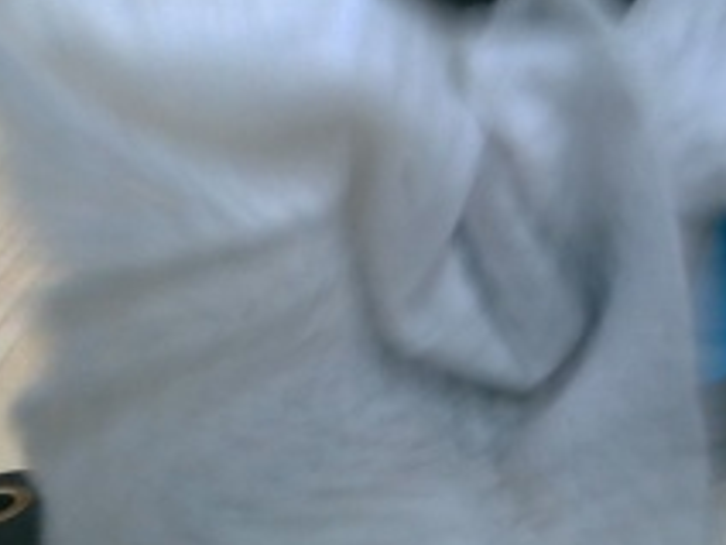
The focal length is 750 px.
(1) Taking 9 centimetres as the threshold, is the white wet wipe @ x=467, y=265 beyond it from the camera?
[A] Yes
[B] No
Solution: B
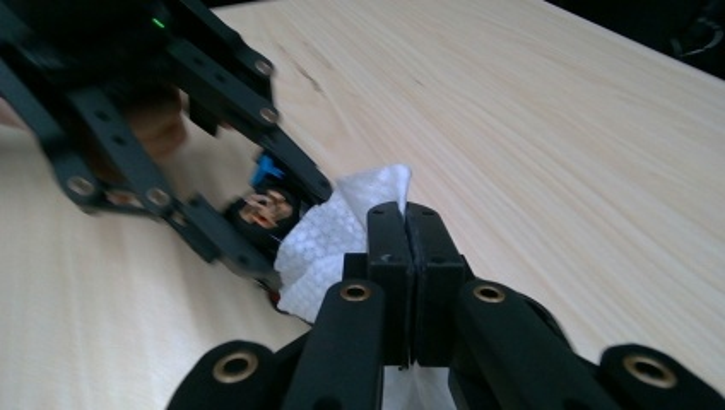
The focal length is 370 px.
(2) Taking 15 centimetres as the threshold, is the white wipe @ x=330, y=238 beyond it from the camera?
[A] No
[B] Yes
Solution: A
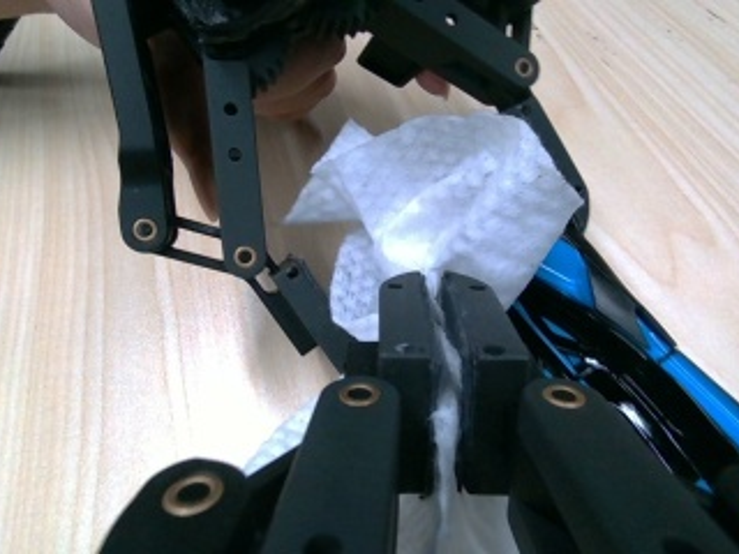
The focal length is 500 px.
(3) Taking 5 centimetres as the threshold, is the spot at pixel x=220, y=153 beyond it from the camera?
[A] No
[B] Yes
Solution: B
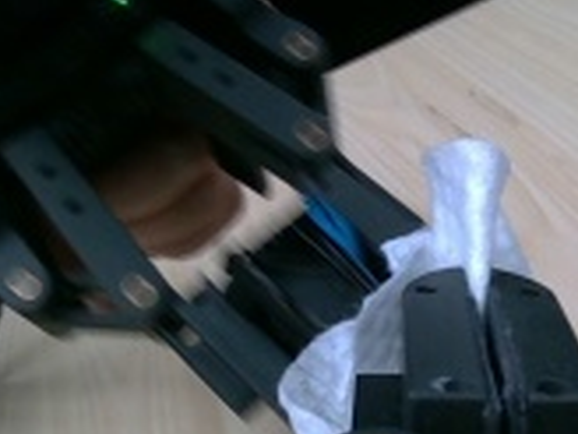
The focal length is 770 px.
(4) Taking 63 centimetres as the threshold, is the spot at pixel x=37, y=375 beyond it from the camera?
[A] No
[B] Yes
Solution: A
